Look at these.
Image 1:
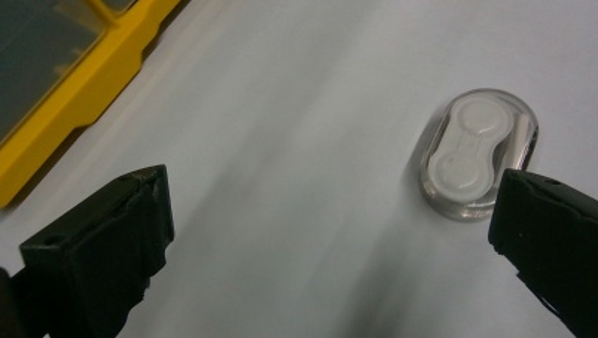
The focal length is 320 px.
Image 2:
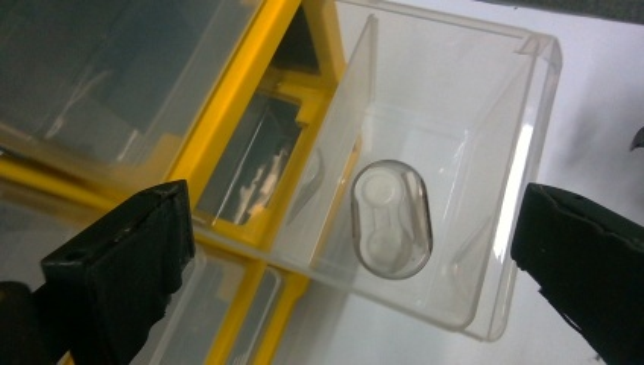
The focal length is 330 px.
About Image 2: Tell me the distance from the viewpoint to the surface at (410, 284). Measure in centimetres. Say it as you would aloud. Seventeen centimetres.
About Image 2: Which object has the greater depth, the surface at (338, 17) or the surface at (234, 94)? The surface at (338, 17).
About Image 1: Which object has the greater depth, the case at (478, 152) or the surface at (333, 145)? The surface at (333, 145).
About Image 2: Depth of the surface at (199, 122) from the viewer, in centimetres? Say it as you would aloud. Twelve centimetres.
